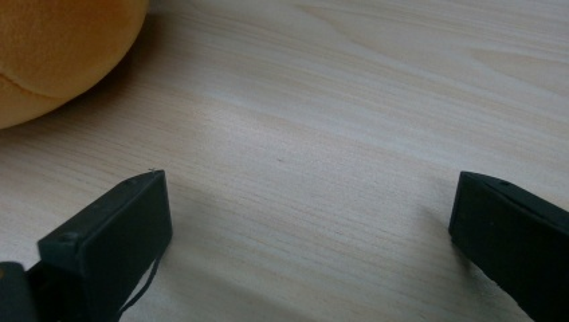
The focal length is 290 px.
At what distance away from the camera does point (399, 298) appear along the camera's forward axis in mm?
91

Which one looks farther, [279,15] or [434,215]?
[279,15]

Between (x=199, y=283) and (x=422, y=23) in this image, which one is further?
(x=422, y=23)

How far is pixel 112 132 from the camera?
12.0 centimetres

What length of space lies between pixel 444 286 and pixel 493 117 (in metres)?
0.074

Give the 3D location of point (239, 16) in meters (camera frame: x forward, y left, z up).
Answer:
(0.151, 0.023, 0.075)

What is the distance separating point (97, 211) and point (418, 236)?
3.74 inches

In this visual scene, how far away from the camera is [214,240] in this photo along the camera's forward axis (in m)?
0.100

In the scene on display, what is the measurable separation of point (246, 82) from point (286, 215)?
2.50 inches

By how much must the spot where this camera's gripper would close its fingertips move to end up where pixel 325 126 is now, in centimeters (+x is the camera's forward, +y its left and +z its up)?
(0.8, -0.8, 2.0)

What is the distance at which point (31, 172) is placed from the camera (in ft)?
0.367

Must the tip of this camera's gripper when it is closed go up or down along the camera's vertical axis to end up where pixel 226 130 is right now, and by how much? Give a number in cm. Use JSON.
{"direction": "up", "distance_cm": 1.9}

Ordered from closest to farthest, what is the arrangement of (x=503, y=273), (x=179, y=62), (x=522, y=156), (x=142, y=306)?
1. (x=503, y=273)
2. (x=142, y=306)
3. (x=522, y=156)
4. (x=179, y=62)

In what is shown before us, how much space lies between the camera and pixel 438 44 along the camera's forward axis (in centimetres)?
14.1

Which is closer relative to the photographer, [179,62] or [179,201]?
[179,201]

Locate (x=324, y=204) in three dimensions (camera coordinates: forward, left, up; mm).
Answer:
(105, -14, -16)

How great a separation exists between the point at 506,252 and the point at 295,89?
0.307ft

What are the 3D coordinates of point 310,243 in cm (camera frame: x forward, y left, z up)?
(9.9, -0.9, -2.8)

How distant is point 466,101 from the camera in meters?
0.125

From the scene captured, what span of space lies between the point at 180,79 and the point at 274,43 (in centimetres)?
4.8

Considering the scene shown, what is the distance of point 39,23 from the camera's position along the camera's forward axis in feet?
0.267

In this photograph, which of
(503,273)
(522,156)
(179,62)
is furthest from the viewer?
(179,62)

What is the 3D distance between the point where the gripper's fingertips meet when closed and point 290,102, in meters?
0.035

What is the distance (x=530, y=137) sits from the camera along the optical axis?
11.7 cm

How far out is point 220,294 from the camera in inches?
3.63

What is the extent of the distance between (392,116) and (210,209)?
0.271 feet

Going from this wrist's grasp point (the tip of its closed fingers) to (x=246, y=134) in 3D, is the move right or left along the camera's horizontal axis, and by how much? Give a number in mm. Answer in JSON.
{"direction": "left", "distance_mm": 24}
